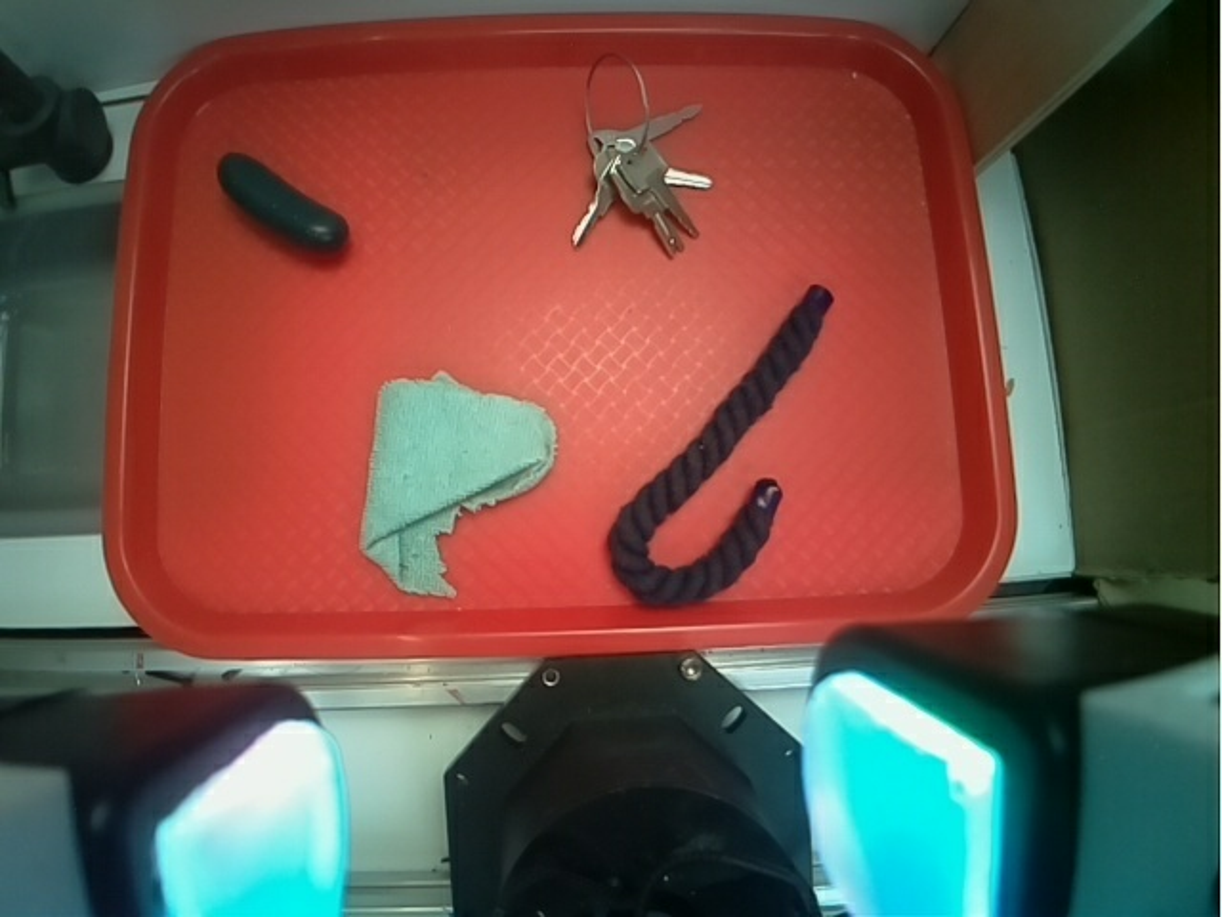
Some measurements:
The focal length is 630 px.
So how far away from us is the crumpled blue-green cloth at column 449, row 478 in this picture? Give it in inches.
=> 10.7 in.
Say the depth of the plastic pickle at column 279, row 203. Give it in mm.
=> Roughly 273 mm.
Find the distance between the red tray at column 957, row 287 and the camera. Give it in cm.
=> It's about 29.2 cm away.
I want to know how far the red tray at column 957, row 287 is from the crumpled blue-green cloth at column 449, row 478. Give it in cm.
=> Roughly 25.4 cm in a straight line.
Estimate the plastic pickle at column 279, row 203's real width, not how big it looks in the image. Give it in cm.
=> I'd say 2.1 cm.
